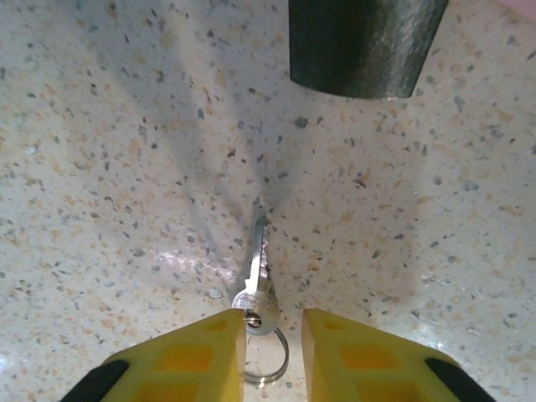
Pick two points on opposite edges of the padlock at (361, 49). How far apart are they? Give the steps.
Actual size ≈ 3.2 cm
Opposite edges: (289, 49), (429, 49)
Apparent size = 429 - 289 = 140 px
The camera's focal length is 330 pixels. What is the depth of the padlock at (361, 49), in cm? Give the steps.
Distance = focal length × actual size / apparent size = 330 × 3.2 / 140 = 7.5 cm
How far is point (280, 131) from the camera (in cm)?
9.7
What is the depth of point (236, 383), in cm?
7.5
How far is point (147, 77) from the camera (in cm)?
10.2
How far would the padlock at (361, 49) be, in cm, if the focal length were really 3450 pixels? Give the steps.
Distance = focal length × actual size / apparent size = 3450 × 3.2 / 140 = 78.9 cm
